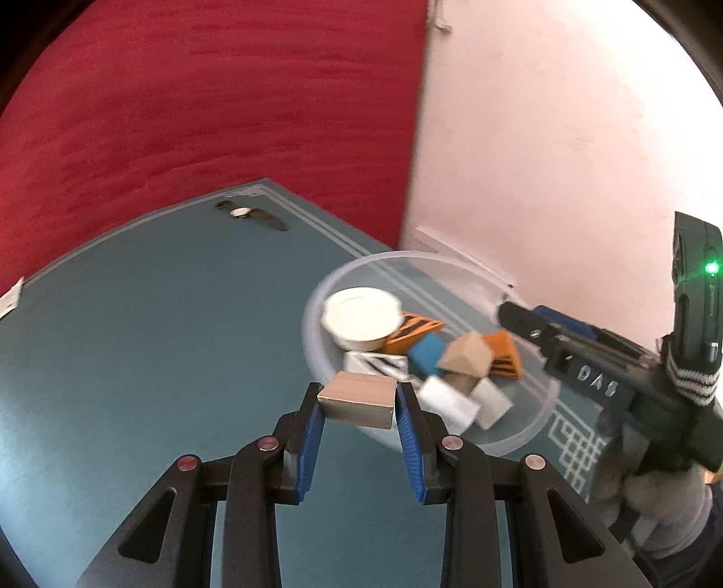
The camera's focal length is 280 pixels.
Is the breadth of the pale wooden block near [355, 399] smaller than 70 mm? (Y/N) Y
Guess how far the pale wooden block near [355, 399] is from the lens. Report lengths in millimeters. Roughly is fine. 107 mm
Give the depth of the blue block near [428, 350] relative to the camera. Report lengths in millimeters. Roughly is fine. 210 mm
